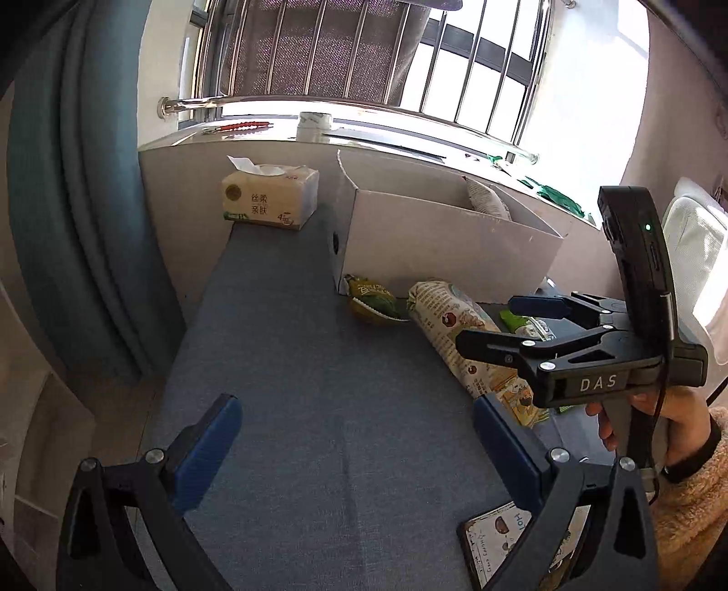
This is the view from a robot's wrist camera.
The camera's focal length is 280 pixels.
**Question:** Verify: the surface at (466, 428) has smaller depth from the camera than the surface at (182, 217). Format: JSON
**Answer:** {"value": true}

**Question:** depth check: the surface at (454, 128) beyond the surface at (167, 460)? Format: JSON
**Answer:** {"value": true}

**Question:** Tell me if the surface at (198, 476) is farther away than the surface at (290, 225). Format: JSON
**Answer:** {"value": false}

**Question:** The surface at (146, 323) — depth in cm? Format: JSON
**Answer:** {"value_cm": 50.3}

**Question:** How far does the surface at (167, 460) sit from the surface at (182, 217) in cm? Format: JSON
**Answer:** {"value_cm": 58.0}

